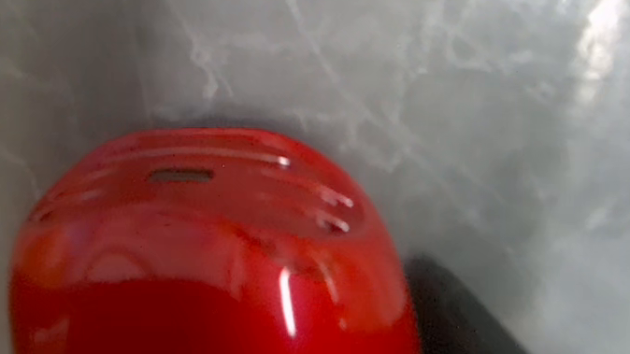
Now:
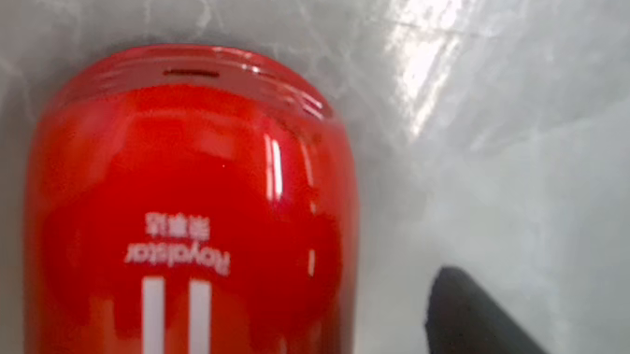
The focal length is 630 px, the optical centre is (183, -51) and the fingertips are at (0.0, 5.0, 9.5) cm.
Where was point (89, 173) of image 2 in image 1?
[59, 316]
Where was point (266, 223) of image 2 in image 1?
out of view
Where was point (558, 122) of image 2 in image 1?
out of view
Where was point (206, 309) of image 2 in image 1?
out of view
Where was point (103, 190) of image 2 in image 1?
[73, 338]
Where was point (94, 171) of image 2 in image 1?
[64, 314]
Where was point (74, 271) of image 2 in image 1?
out of view
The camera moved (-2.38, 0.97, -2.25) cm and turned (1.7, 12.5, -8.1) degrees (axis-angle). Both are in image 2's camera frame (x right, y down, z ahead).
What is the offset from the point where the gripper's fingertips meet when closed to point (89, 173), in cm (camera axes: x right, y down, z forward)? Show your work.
In image 1: (59, 316)
Lens distortion: small
With the camera's turn undone = (59, 316) rotated by (-1.7, -12.5, 8.1) degrees = (-155, 339)
Shift in x = -155 − 89 = -244 px
Pixels from centre = -155 − 183 = -338 px
Depth = (focal length × move right − pixels from centre × move ahead) ÷ shift = (630 × (-2.38) − (-338) × (-2.25)) ÷ (-244) = (-1499.4 − 760.5) ÷ (-244) = -2259.9 ÷ (-244) = 9.3 cm
Right of the camera ≈ -1.4 cm
Down from the camera ≈ 3.1 cm
Offset = (right, down, depth) − fingertips = (-1.4, 3.1, 9.3) − (0.0, 5.0, 9.5) = (-1.4, -1.9, -0.2) cm
Between the fingers? no
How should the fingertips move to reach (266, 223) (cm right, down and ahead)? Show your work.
In image 1: out of view, so can't triangulate
Depth by eye ≈ 9.1 cm
Right of the camera ≈ 1.2 cm
Down from the camera ≈ 3.7 cm
Offset = (right, down, depth) − fingertips = (1.2, 3.7, 9.1) − (0.0, 5.0, 9.5) = (1.2, -1.3, -0.4) cm
Between the fingers? maybe
